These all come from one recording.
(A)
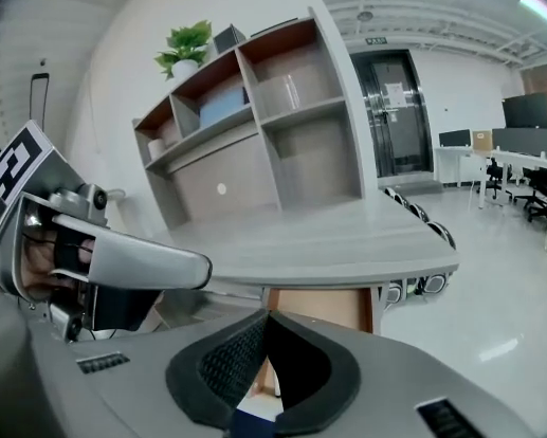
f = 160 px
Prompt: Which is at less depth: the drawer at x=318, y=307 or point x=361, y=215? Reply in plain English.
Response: Going with the drawer at x=318, y=307.

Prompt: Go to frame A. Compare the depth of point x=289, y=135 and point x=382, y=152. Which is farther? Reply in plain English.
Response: Probably point x=382, y=152.

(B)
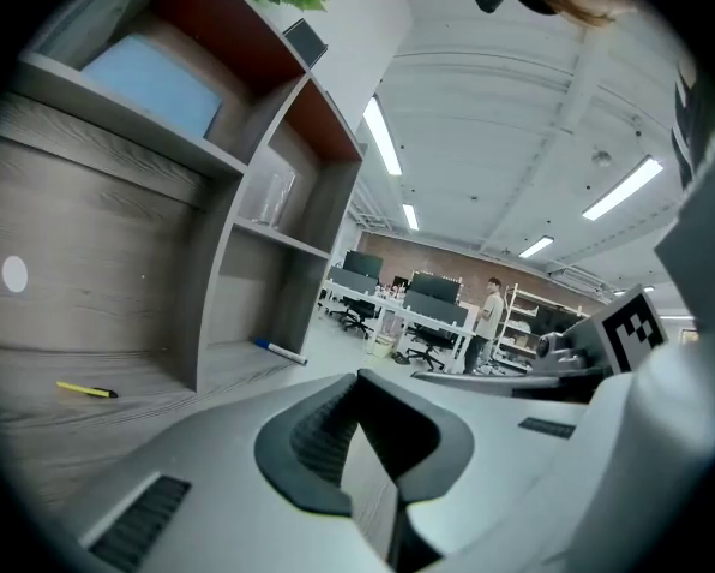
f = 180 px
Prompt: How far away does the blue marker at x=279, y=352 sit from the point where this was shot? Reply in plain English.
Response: Depth: 16.4 in.

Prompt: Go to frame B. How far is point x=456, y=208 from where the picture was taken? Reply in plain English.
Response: It's 123.6 in away.

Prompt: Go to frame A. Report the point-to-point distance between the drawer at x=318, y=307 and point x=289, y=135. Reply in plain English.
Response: About 21.0 in, straight-line.

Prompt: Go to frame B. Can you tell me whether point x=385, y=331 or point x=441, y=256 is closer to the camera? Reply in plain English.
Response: Pretty sure it's point x=385, y=331.

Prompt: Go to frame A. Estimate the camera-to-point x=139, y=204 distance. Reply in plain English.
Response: 37.6 in or so.

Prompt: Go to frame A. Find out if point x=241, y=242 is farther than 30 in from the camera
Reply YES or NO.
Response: NO.

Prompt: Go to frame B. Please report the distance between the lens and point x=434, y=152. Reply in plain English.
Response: Roughly 78.9 in from the viewpoint.

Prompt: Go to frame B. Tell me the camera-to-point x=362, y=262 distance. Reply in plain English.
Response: Around 104.6 in.

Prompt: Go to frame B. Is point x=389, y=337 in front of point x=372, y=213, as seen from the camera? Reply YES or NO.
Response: YES.

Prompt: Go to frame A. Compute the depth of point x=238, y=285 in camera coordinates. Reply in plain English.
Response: Looks like 11.3 in.

